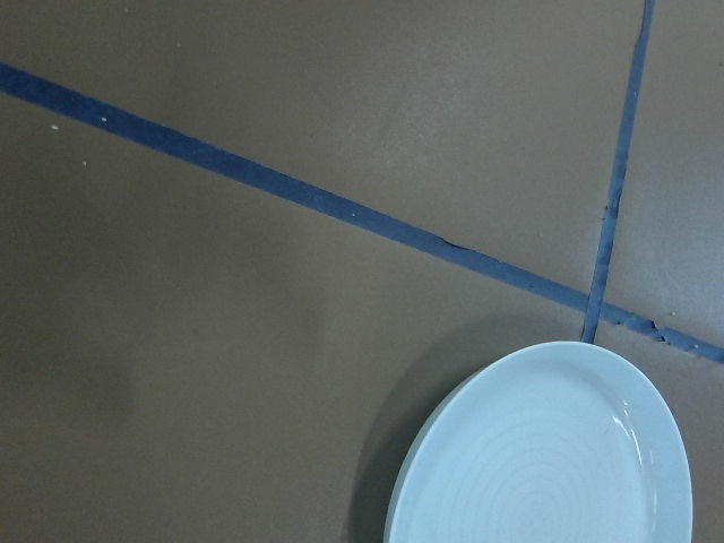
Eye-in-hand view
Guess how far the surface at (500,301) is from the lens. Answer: In camera coordinates, the surface at (500,301) has a depth of 262 mm.
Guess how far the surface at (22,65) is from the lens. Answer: In camera coordinates, the surface at (22,65) has a depth of 183 mm.
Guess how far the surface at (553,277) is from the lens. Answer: In camera coordinates, the surface at (553,277) has a depth of 277 mm.
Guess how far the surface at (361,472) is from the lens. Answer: In camera coordinates, the surface at (361,472) has a depth of 229 mm.
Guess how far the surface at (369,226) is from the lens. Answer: In camera coordinates, the surface at (369,226) has a depth of 235 mm.
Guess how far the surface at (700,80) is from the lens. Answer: In camera coordinates, the surface at (700,80) has a depth of 332 mm.
